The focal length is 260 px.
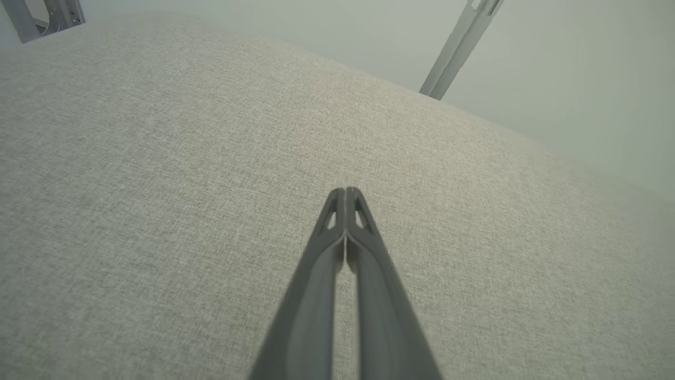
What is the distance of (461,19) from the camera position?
56.9 cm

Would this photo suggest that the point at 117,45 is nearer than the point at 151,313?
No

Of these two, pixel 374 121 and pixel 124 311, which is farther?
pixel 374 121

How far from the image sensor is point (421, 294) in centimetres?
15.9

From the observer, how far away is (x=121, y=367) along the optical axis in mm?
101

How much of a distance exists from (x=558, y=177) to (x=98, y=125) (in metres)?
0.467

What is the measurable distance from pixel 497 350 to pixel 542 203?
17.7 cm

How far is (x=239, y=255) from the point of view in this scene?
0.470 feet

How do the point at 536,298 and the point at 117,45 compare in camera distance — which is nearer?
the point at 536,298

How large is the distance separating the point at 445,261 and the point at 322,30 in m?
0.624

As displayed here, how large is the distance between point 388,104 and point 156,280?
0.282m

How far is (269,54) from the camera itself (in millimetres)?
318

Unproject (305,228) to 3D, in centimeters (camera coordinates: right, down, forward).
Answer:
(-2.2, 3.2, 16.5)

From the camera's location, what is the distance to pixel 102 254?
0.404ft

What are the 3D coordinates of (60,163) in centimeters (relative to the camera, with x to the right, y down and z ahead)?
(-16.9, -0.8, 14.6)

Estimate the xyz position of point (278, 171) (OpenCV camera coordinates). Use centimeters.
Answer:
(-4.5, -0.5, 18.8)

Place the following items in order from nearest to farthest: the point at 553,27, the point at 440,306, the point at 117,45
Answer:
1. the point at 440,306
2. the point at 117,45
3. the point at 553,27

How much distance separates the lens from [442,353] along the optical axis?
0.142 m

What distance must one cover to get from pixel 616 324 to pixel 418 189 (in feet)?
0.608

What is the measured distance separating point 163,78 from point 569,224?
0.412 m

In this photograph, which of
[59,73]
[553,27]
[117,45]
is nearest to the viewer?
[59,73]

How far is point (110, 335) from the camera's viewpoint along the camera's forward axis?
0.106 meters

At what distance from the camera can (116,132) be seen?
17.2 cm
